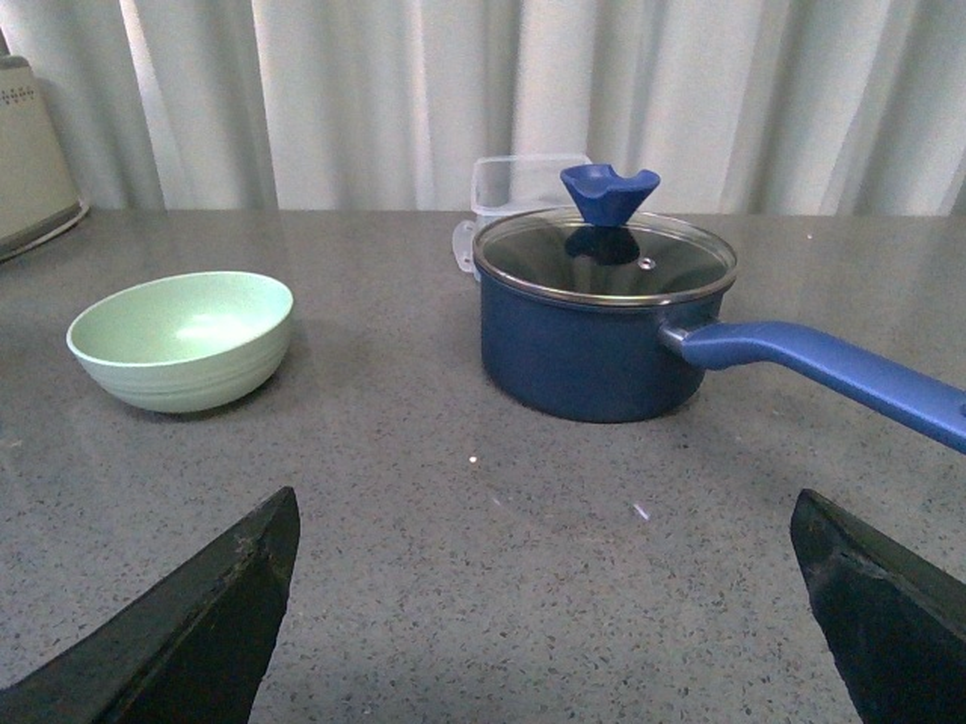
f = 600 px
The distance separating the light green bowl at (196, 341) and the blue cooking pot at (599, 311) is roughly 30.0 centimetres.
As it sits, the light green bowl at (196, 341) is 5.7 centimetres tall.
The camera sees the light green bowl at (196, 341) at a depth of 44.6 centimetres.
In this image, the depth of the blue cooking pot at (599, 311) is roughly 33.3 centimetres.
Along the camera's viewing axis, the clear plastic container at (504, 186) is 75.3 centimetres out.
